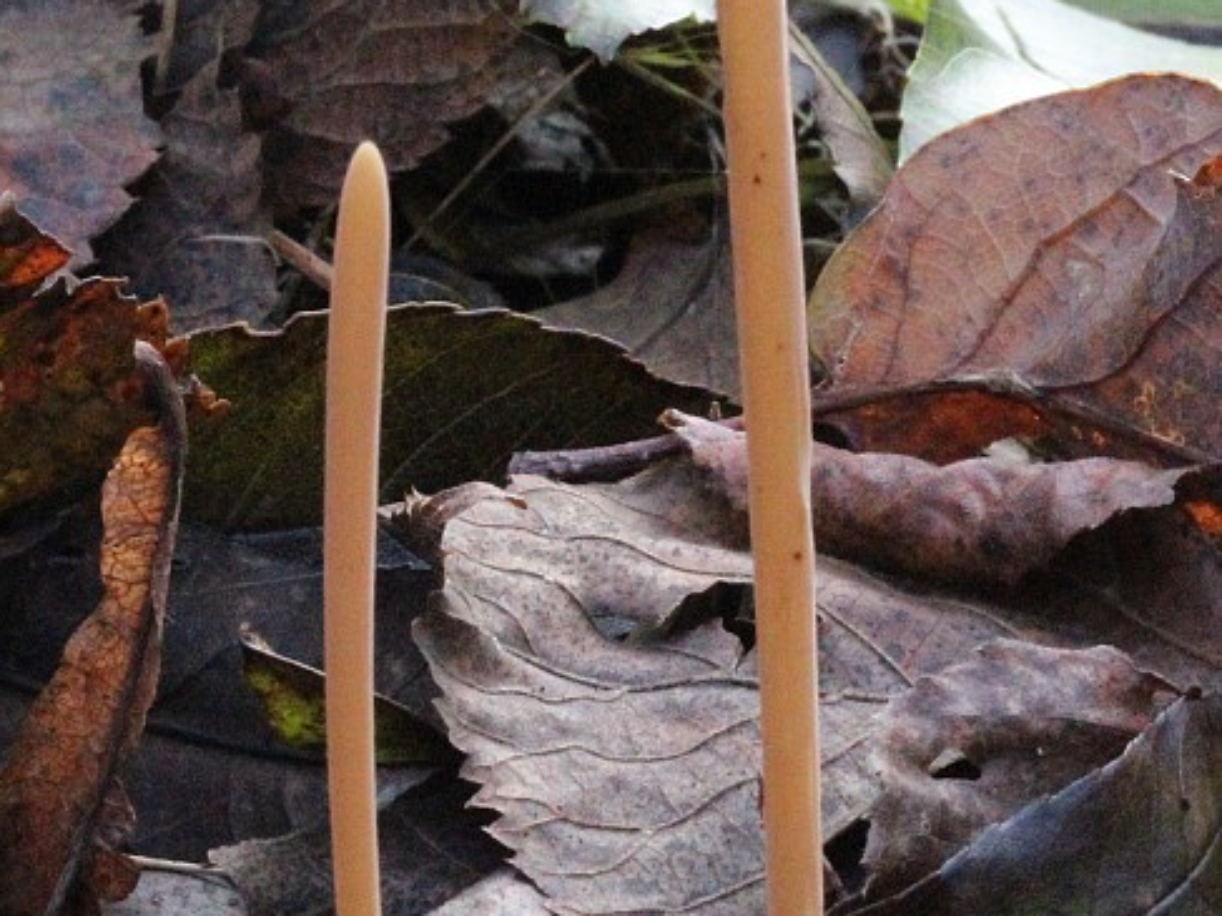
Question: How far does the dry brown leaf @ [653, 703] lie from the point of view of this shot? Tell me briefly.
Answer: About 28.3 centimeters.

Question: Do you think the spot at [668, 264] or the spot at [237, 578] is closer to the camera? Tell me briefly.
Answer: That would be the spot at [237, 578].

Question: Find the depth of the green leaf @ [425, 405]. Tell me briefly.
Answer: Somewhere near 30.3 centimeters.

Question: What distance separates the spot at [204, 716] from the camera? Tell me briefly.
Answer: Close to 29.0 centimeters.

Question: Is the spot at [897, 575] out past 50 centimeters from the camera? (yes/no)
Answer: No

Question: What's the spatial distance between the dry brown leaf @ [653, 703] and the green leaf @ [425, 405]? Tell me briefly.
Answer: roughly 3.7 centimeters

